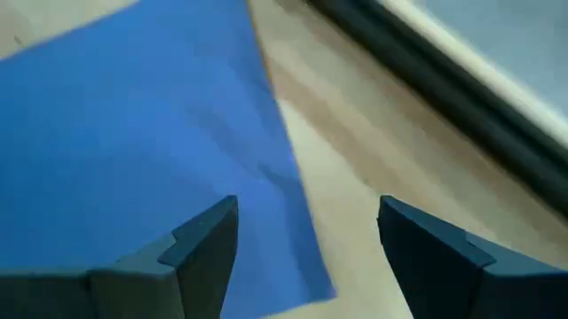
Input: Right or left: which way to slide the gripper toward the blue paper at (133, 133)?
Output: left
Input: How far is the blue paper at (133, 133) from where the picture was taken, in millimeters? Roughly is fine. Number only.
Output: 199
